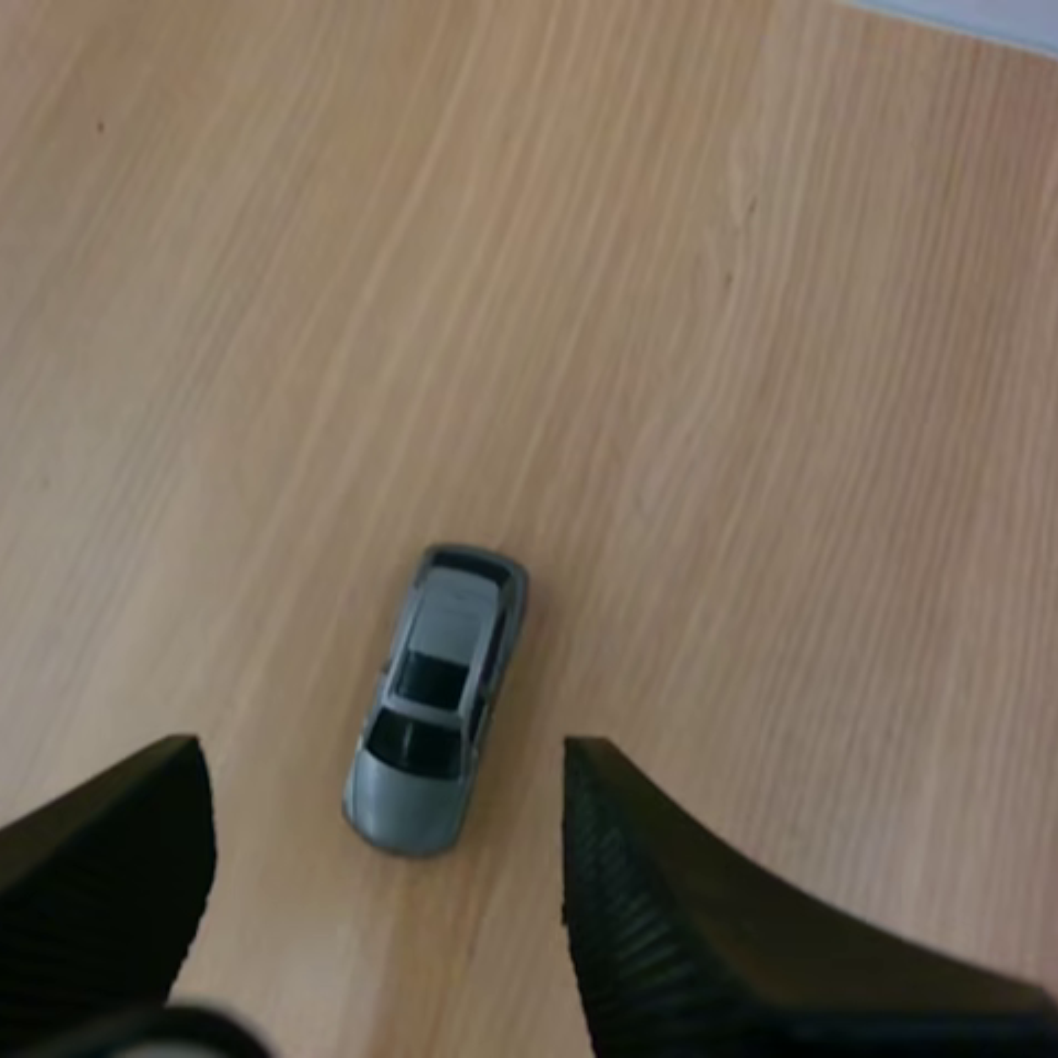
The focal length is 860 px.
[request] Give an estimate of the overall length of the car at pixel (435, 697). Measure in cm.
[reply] Roughly 6.7 centimeters
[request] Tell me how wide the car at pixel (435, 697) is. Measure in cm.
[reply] Roughly 2.5 centimeters
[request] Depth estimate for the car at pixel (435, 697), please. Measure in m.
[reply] Roughly 0.179 meters
